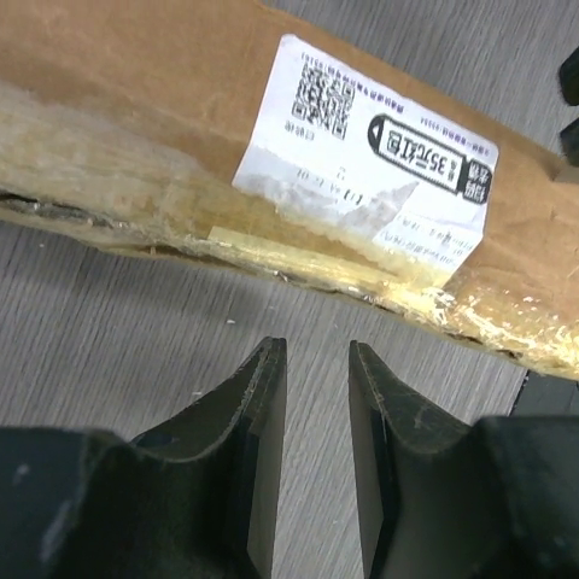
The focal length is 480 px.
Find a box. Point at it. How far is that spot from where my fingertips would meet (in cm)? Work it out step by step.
Where the fingertips would meet: pixel (316, 350), depth ≈ 14.9 cm
Box: pixel (104, 123), depth ≈ 10.8 cm
Forward = object depth − fingertip depth = 10.8 − 14.9 = -4.1 cm
Right of the fingertips ≈ -4.8 cm
Down from the fingertips ≈ -5.7 cm
Straight-line distance = √(forward² + right² + down²) = √((-4.1)² + (-4.8)² + (-5.7)²) = 8.5 cm
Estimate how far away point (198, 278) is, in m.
0.200
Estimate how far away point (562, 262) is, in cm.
15.9
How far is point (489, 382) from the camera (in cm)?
26.4
